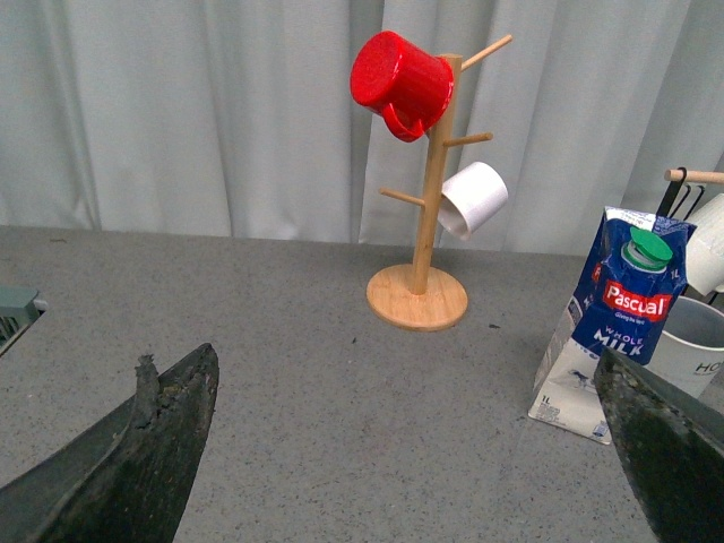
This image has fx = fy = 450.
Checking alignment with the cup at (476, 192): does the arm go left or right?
right

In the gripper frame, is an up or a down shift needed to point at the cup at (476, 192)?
down

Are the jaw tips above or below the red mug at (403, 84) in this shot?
below

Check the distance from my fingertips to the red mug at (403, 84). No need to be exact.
13 inches

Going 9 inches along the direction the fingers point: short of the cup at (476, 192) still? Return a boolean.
true

